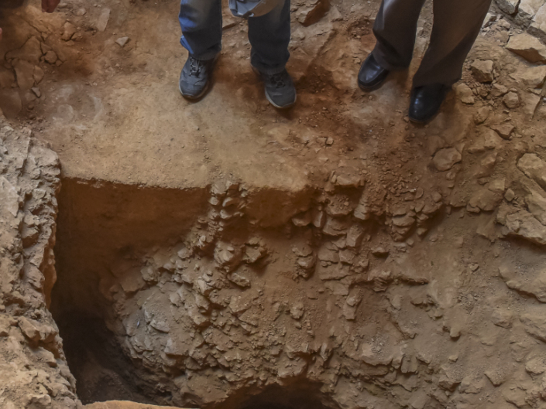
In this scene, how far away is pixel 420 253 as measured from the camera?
4.71 meters

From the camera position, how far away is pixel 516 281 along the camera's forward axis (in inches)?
177

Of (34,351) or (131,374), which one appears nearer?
(34,351)

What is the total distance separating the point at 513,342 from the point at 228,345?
1.23m

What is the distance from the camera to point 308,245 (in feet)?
15.5

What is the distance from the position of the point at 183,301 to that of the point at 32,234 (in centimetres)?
98

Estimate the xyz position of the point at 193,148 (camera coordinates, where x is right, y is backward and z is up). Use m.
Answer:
(-0.38, -4.57, 0.26)

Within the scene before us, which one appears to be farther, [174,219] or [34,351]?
[174,219]

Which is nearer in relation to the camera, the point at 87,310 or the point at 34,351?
the point at 34,351

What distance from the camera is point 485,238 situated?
4635 millimetres

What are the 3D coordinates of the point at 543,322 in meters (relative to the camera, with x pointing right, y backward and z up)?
(1.09, -4.39, -0.47)

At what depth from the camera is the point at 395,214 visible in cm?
468

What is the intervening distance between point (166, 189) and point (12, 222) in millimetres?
836

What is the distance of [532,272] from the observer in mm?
4490

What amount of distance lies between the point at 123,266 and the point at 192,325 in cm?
44

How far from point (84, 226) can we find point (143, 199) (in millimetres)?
350

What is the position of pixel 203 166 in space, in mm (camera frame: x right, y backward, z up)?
(-326, -4533, 177)

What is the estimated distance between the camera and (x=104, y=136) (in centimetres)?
454

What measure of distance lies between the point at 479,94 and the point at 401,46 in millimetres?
436

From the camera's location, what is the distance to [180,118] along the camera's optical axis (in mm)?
4634

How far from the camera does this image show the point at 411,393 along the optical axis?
460cm
